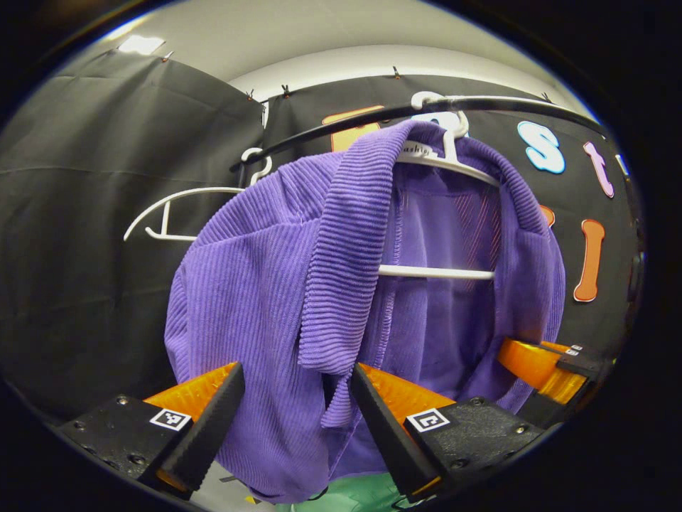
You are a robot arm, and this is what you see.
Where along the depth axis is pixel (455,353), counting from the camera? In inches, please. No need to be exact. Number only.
8
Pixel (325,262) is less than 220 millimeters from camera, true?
yes
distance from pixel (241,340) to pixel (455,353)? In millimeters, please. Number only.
216
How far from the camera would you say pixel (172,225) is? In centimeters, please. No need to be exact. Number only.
53
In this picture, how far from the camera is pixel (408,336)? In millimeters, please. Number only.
171
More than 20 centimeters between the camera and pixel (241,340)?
no
